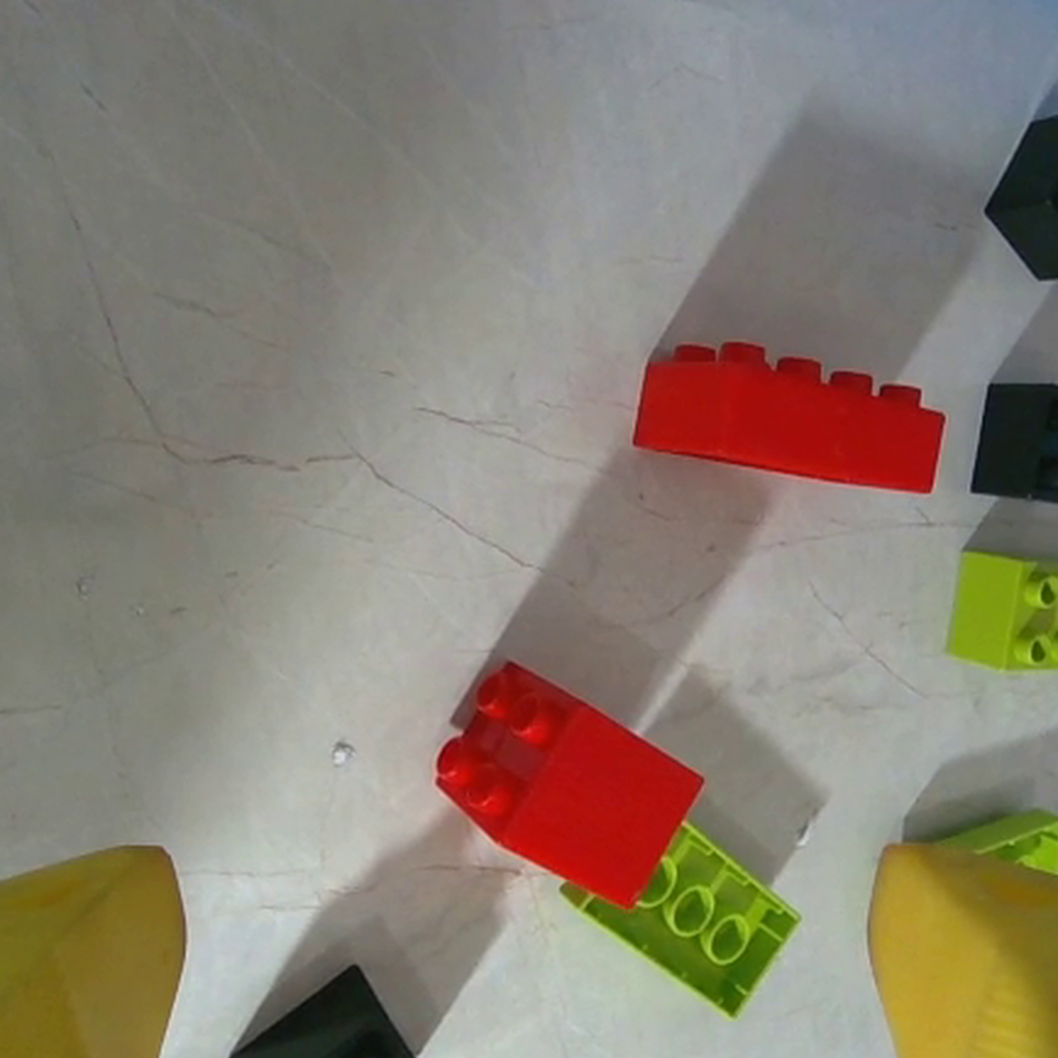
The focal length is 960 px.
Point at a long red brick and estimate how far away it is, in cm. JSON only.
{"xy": [792, 419], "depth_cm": 19.8}
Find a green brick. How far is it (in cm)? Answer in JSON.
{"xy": [1056, 614], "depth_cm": 26.9}
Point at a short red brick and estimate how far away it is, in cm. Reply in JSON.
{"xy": [568, 785], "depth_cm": 18.6}
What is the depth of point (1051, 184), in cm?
24.5
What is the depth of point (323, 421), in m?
0.186
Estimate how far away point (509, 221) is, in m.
0.197
